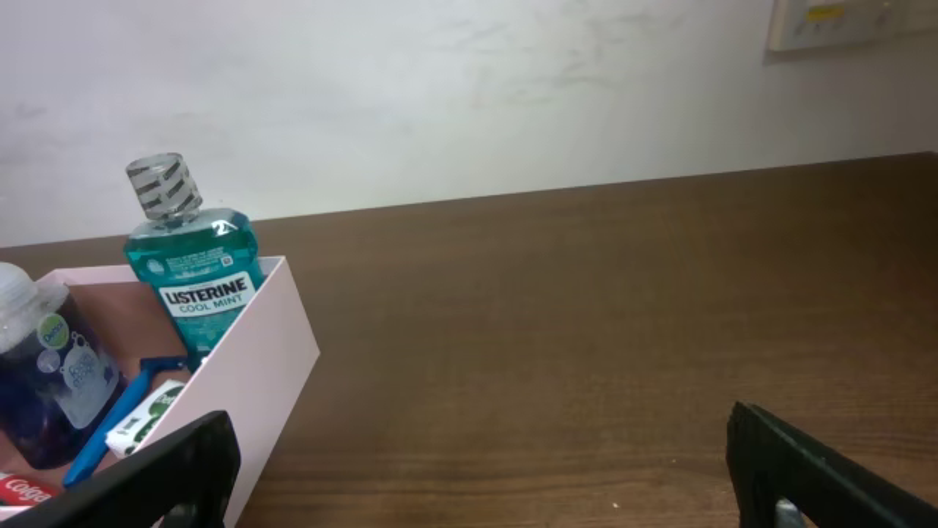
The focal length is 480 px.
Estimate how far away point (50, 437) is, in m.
0.306
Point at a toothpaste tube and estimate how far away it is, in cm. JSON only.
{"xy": [24, 492], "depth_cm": 27.0}
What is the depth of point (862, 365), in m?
0.312
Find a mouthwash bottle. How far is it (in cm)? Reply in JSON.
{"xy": [191, 250], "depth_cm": 29.9}
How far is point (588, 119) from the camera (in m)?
0.575
